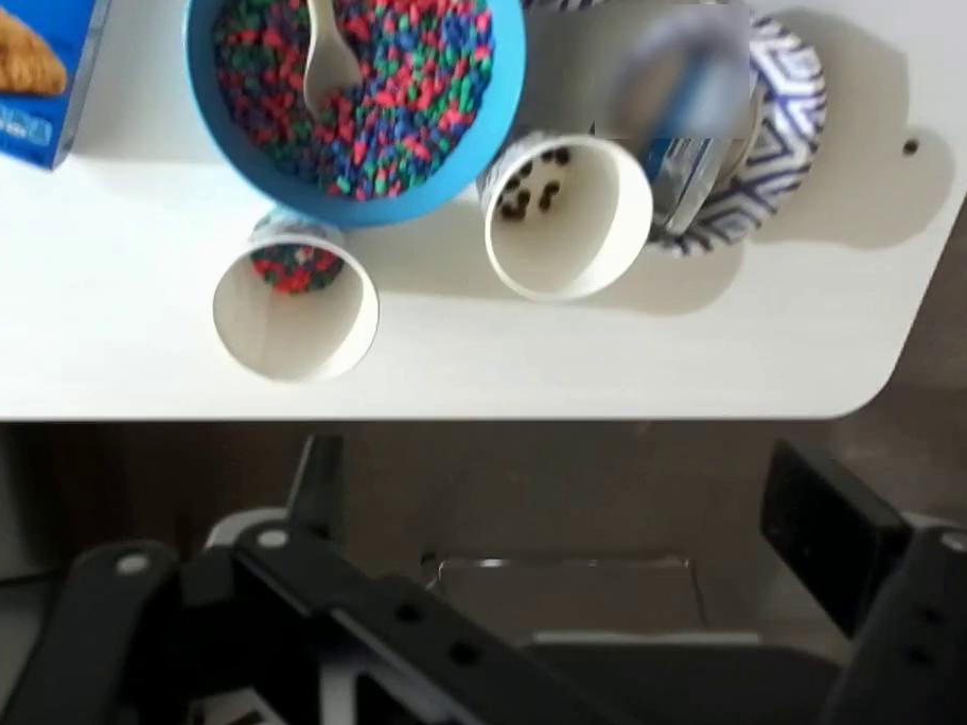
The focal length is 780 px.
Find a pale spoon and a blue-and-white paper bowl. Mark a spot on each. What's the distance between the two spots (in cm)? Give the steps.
Pale spoon: pixel (331, 68), depth: about 43.0 cm
Blue-and-white paper bowl: pixel (791, 116), depth: about 48.2 cm
Offset across the image: about 28.0 cm
Depth offset = 48.2 - 43.0 = 5.2 cm
Straight-line distance = sqrt(offset across the image^2 + depth offset^2) = sqrt(28.0^2 + 5.2^2) = 28.5 cm
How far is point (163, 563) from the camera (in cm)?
10.9
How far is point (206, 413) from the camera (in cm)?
56.6
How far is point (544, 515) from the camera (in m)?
1.666
